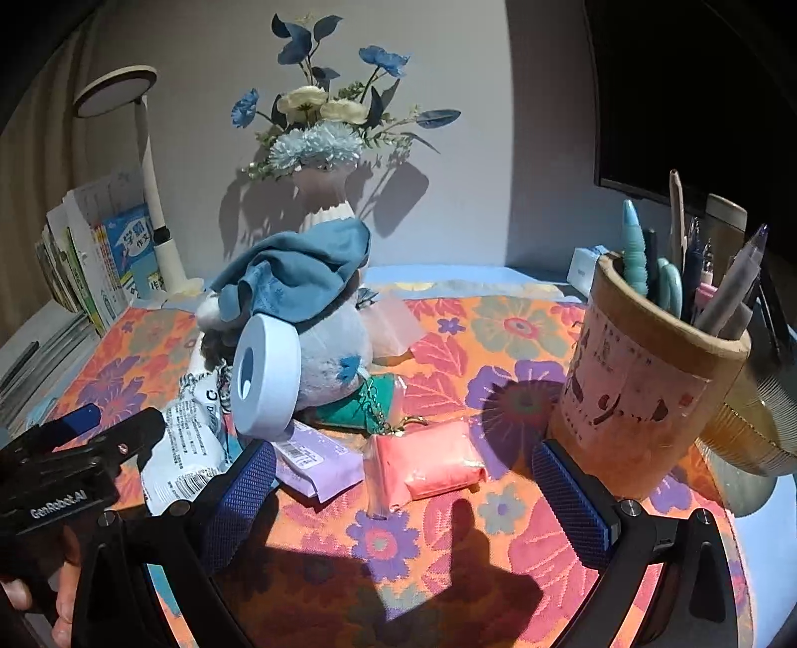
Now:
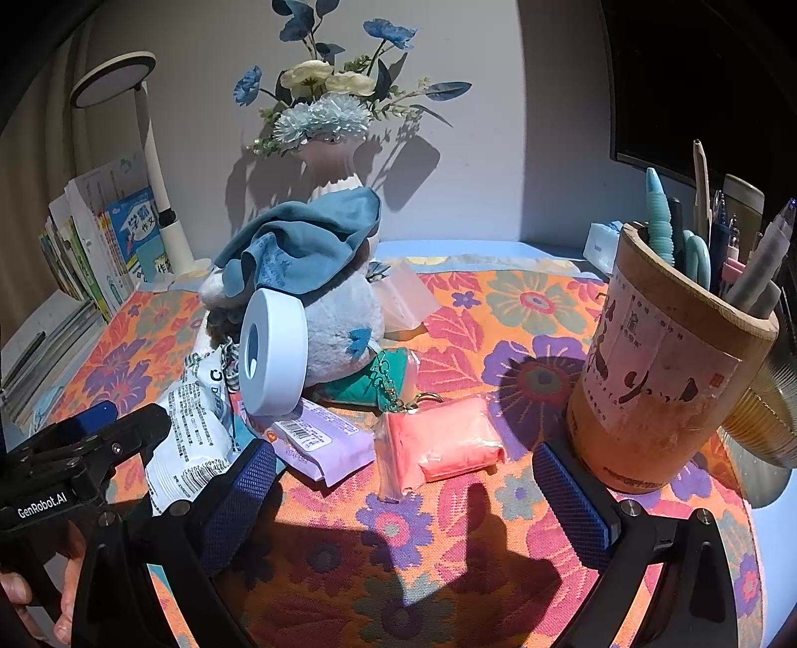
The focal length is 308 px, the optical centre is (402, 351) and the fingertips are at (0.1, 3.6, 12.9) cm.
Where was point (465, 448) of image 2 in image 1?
[449, 467]
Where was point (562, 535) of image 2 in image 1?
[542, 547]
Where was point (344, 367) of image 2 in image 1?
[335, 392]
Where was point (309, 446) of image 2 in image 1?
[303, 464]
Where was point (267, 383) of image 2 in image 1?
[261, 404]
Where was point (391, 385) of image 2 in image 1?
[379, 409]
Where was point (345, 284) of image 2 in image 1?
[337, 313]
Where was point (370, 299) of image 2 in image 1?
[359, 328]
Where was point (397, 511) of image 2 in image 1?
[385, 527]
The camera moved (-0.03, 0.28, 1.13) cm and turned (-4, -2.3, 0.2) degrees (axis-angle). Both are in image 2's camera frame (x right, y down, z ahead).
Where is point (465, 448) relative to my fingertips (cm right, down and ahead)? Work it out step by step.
In image 1: (449, 467)
Lens distortion: small
Corrected for the turn = (449, 467) rotated by (4, 2.3, -0.2) degrees = (461, 444)
Shift in x = 461 - 465 = -4 px, too small to triangulate
Depth by eye: about 14.3 cm
Right of the camera: about 3.1 cm
Down from the camera: about 4.7 cm
Offset = (right, down, depth) - fingertips = (3.1, 4.7, 14.3) - (0.1, 3.6, 12.9) = (3.0, 1.1, 1.4) cm
Between the fingers? maybe
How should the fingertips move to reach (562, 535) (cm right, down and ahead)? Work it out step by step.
In image 1: (542, 547)
Lens distortion: too large to triangulate
Depth by eye: about 11.9 cm
Right of the camera: about 8.0 cm
Down from the camera: about 9.2 cm
Offset = (right, down, depth) - fingertips = (8.0, 9.2, 11.9) - (0.1, 3.6, 12.9) = (7.9, 5.6, -1.0) cm
Between the fingers? no
